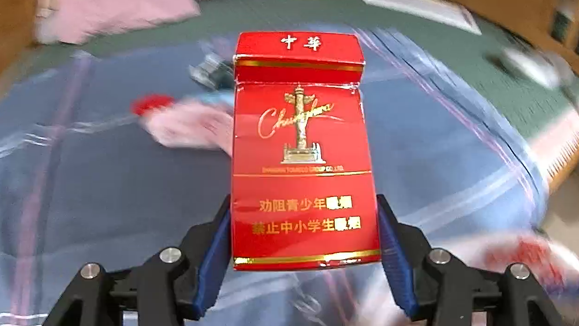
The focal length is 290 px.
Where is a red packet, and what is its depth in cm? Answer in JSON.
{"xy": [304, 205], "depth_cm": 10.4}
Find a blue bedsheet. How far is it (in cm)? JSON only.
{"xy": [60, 184], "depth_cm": 27.3}
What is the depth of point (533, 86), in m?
0.589
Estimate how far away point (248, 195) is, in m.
0.103
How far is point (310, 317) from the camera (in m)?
0.206
